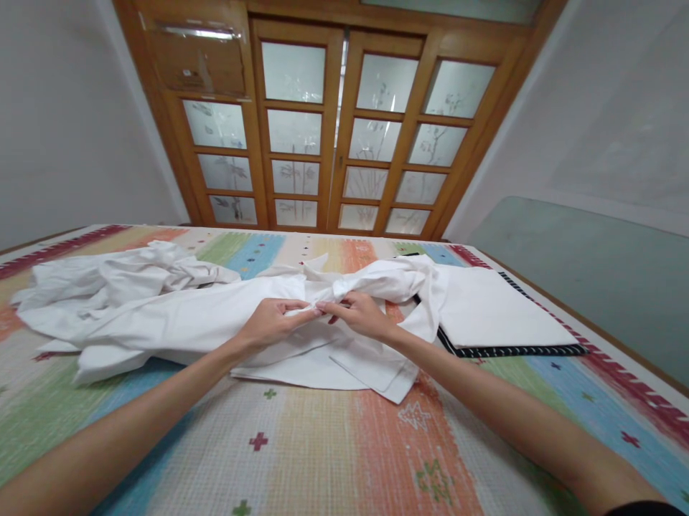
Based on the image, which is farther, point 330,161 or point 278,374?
point 330,161

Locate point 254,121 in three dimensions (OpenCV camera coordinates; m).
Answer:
(-0.657, -1.321, 1.616)

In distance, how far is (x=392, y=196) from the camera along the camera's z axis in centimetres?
215.5

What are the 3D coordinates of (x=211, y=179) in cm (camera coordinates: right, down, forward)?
(-116.9, -90.7, 191.6)

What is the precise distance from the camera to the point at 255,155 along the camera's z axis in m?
1.796

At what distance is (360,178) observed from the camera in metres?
2.027

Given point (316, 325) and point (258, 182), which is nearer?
point (316, 325)

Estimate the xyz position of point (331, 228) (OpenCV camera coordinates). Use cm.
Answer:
(-13.9, -41.7, 241.0)

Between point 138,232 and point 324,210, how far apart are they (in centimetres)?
164.8

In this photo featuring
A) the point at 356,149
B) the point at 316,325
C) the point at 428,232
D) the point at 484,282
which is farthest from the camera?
the point at 428,232

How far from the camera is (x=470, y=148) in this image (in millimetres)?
1866

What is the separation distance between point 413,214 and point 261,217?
1.550 metres

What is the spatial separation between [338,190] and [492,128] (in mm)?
1313

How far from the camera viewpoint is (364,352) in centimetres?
37.7

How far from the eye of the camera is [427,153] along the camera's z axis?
74.33 inches

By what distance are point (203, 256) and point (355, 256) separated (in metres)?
0.451

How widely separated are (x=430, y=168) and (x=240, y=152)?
63.87 inches

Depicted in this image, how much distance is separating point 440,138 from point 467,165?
15.22 inches

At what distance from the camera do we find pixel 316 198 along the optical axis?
2.113m

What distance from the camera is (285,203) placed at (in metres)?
2.174

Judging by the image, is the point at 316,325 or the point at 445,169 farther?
the point at 445,169

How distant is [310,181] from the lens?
2023 mm

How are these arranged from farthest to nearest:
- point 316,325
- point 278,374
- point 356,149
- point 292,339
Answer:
point 356,149, point 316,325, point 292,339, point 278,374
